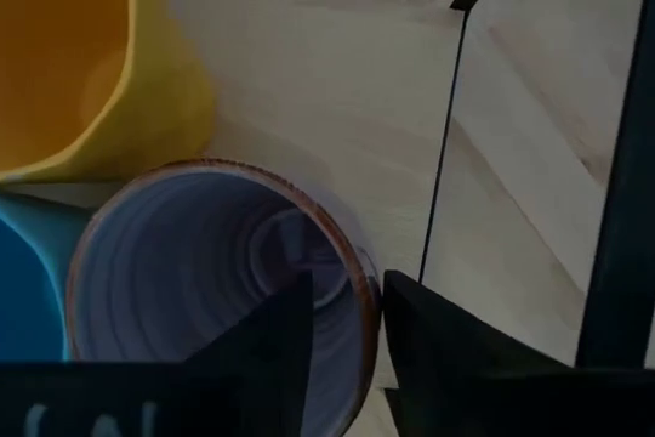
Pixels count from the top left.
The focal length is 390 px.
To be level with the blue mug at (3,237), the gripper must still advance 55 mm.
